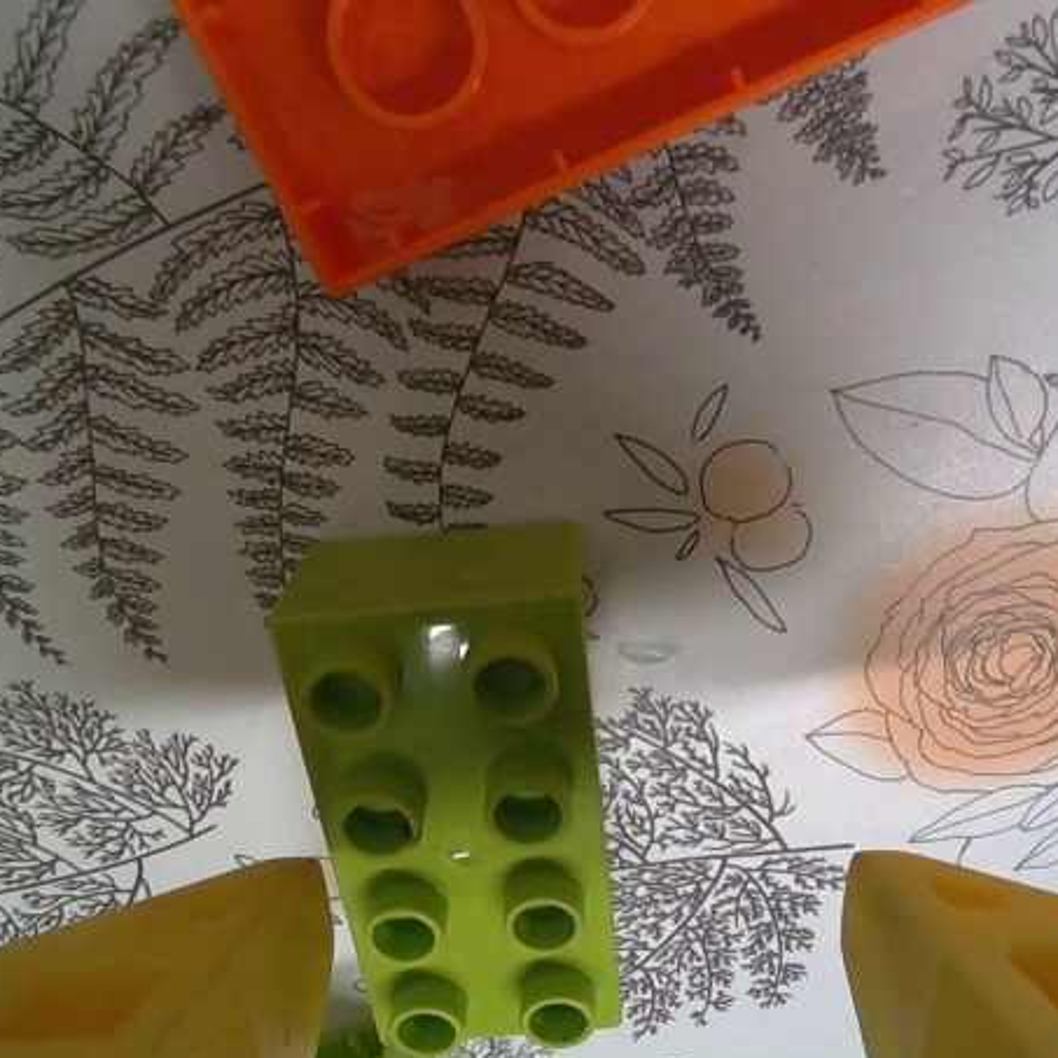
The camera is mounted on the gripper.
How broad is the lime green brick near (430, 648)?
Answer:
3.1 centimeters
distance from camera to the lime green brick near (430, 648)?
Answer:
9.1 centimeters
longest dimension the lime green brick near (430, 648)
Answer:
6.1 centimeters
